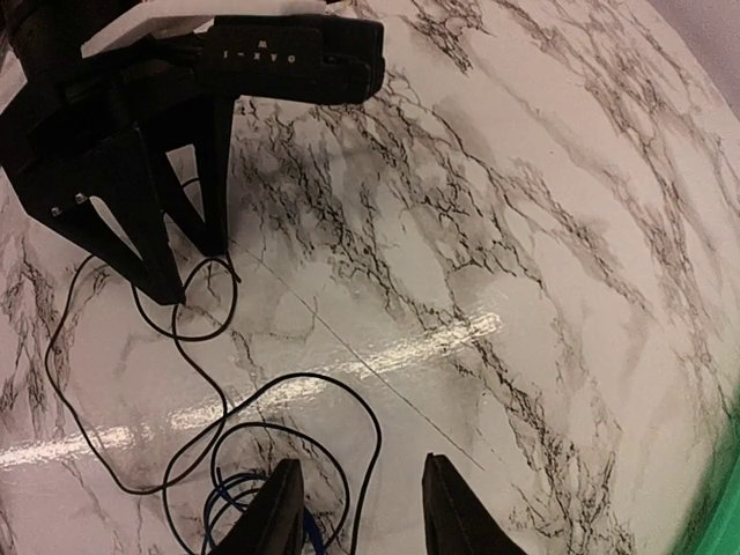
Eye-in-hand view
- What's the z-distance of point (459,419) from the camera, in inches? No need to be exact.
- 7 in
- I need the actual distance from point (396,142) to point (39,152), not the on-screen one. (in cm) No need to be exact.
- 18 cm
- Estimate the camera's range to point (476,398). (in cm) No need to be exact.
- 18 cm
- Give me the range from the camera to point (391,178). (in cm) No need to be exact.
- 21 cm
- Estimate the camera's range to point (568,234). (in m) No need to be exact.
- 0.21 m
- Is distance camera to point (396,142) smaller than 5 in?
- nope
